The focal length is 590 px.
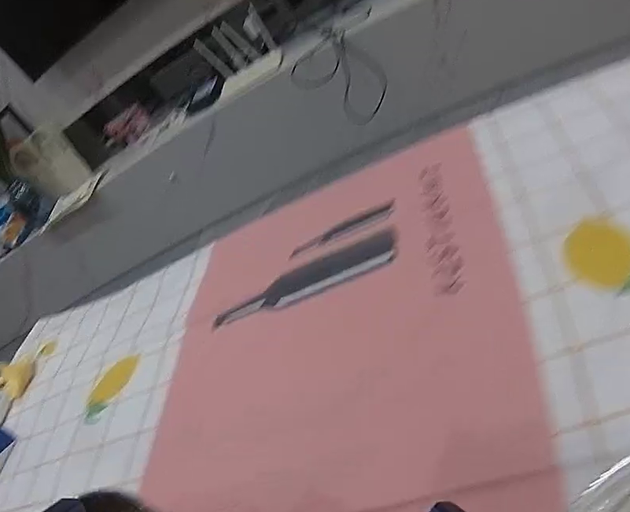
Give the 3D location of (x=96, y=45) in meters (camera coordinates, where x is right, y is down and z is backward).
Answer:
(-0.649, -0.679, -1.666)

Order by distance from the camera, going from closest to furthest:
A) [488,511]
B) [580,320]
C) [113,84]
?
1. [488,511]
2. [580,320]
3. [113,84]

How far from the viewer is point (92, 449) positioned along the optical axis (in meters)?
0.47

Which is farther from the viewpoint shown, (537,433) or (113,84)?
(113,84)

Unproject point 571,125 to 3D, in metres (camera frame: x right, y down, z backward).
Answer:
(0.206, -0.112, -0.439)

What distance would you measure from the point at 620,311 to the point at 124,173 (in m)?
1.58

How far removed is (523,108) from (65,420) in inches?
20.66

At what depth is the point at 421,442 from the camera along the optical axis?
29.8cm

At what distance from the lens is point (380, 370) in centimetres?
35.5

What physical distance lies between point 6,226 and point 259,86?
1069mm

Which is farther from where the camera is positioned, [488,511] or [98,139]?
[98,139]

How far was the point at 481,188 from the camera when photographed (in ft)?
1.44

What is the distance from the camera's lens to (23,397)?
0.64 meters

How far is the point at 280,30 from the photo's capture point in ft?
5.24

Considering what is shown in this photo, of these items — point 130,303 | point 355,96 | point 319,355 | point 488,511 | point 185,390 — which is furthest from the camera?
point 355,96

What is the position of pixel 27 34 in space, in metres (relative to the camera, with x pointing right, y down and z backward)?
(-0.830, -0.705, -1.543)

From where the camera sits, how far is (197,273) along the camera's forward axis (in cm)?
60.1

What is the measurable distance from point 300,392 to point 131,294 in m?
0.35

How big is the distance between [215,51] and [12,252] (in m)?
0.98

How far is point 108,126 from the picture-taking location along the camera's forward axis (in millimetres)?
1858

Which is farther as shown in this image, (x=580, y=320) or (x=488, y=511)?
(x=580, y=320)

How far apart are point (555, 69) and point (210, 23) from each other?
0.94 metres

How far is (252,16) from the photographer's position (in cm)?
156.3
